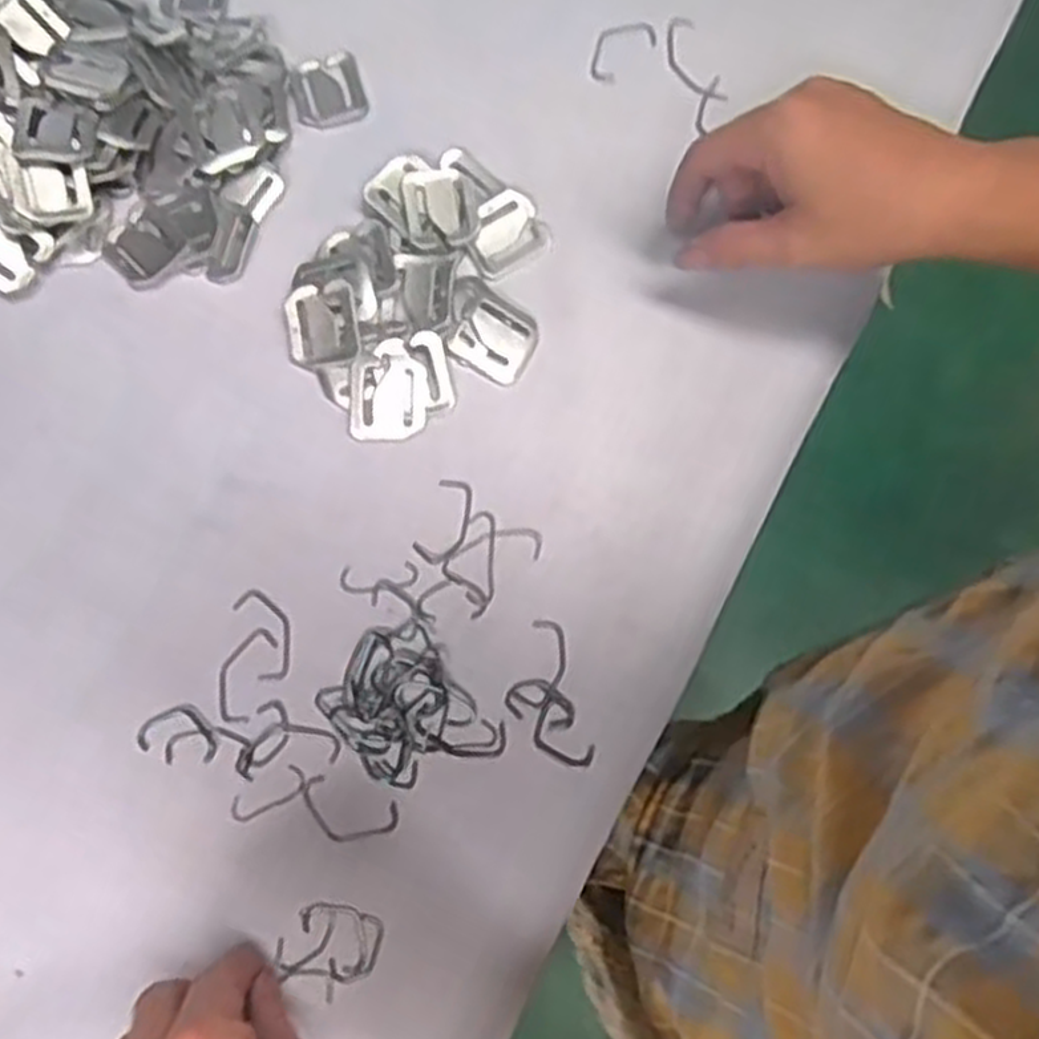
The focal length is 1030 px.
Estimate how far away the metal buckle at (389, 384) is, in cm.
48.0
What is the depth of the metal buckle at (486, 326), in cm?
48.7
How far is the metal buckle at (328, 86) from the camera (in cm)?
52.5
